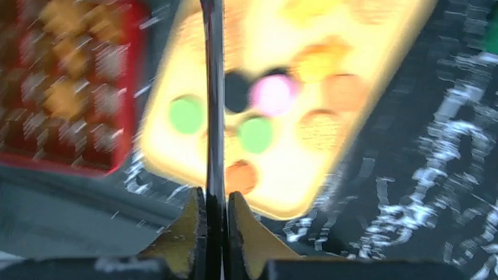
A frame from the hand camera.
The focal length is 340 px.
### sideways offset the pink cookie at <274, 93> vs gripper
It comes to 5.6 centimetres to the right.

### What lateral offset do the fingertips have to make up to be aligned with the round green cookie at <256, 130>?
Best guess: 3.9 centimetres to the right.

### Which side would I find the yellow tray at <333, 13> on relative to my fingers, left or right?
The answer is right.

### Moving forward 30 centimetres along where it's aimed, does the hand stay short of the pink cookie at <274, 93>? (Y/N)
N

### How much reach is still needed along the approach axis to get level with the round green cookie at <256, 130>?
I'd say 18.6 centimetres.

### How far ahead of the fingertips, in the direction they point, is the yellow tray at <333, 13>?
25.5 centimetres ahead.

